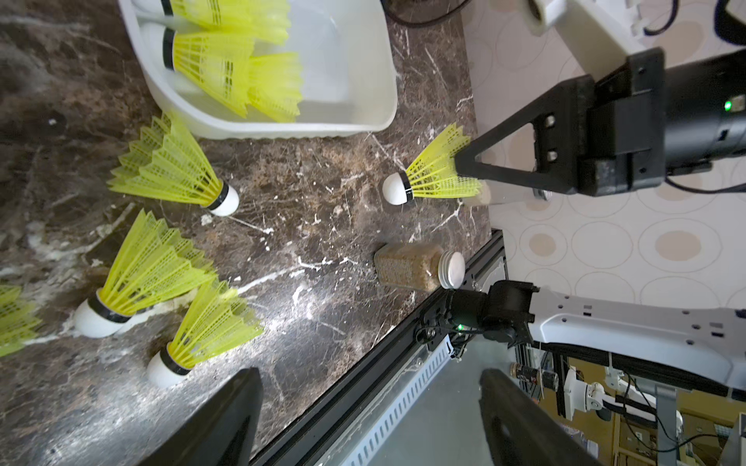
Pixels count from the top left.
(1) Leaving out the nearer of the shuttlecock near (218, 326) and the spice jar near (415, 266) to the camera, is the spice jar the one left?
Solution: yes
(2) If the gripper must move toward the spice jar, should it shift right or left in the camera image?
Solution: right
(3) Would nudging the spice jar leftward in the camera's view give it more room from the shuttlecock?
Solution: no
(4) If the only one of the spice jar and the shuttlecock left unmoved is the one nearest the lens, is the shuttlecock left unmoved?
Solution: yes
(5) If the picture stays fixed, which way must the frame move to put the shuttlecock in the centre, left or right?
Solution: left
